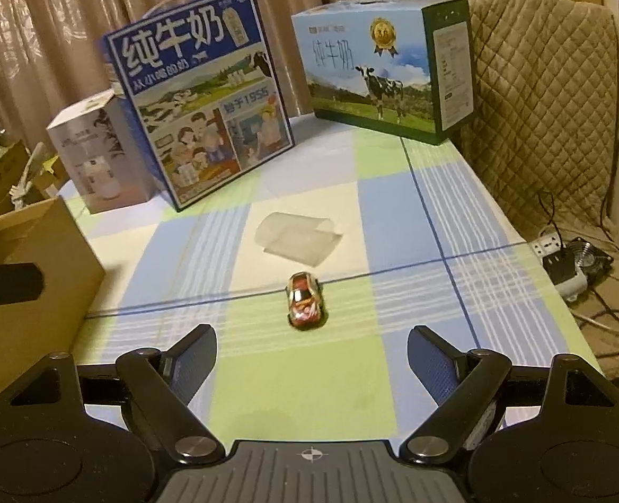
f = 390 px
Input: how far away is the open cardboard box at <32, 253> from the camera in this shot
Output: 348 mm
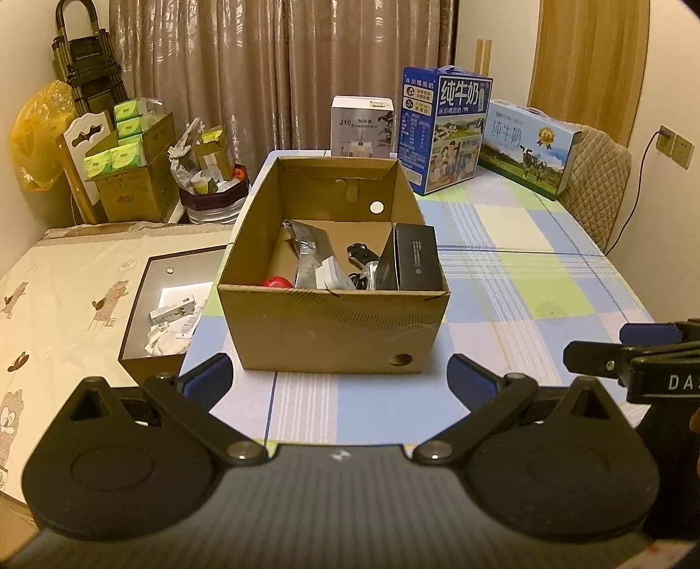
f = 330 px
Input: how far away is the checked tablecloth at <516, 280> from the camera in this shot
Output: 497 mm
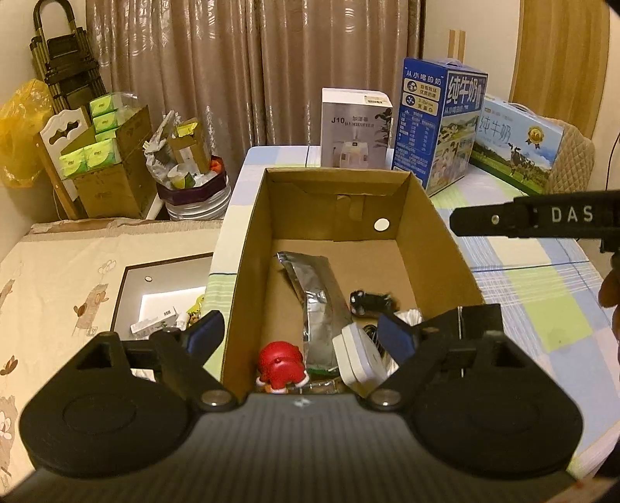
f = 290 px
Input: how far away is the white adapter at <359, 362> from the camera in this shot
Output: 226 mm
